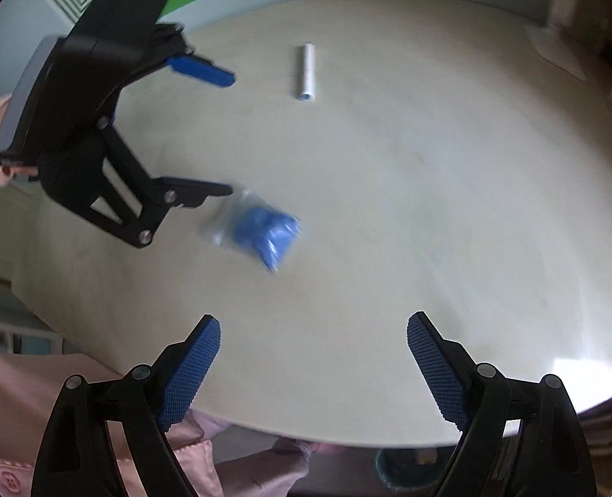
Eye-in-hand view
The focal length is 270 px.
Quick sanity check: the spot at 386,345 more than 0.11 m out from the camera?
yes

Quick sanity check: the spot at 238,252 more than 0.09 m out from the camera?
yes

Quick sanity check: the spot at 121,109 more than 0.1 m out from the camera?
yes

Quick sanity check: the spot at 429,174 more than 0.089 m out from the camera?
yes

Quick sanity check: the spot at 328,46 more than 0.14 m out from the camera?
yes

Quick sanity check: the spot at 267,389 more than 0.3 m out from the camera?
no

What's the range from the camera to the spot at 238,62, in m?
around 0.292 m

